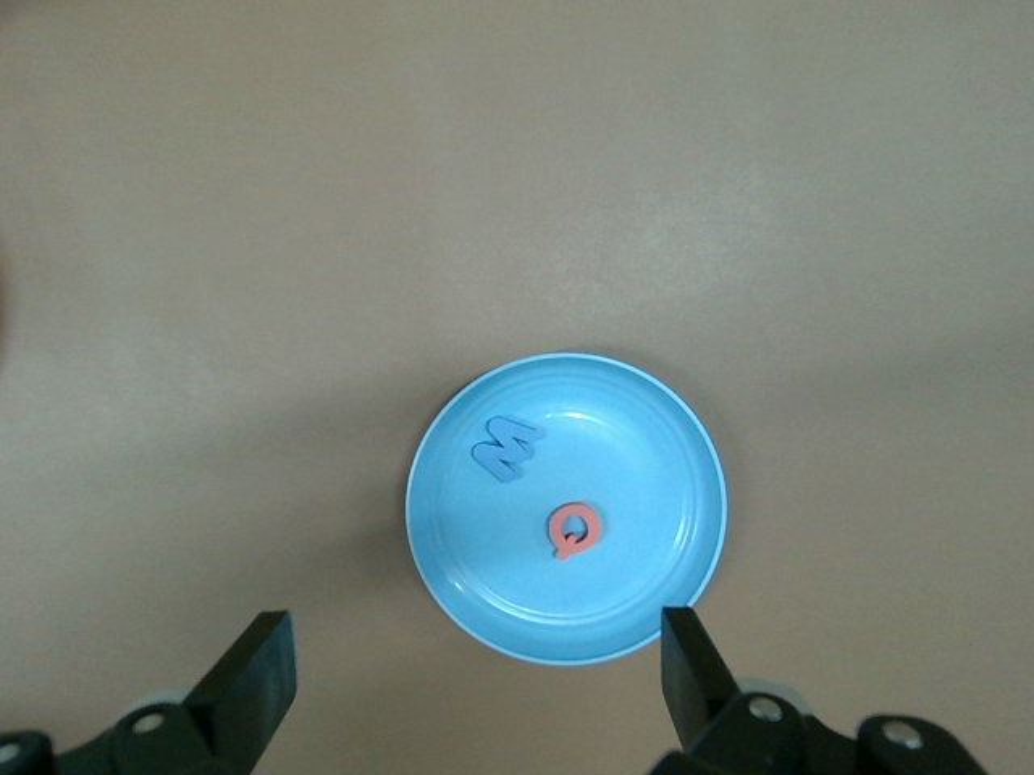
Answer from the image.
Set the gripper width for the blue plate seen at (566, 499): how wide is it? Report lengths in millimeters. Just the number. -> 197
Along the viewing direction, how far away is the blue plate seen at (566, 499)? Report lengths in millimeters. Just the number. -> 404
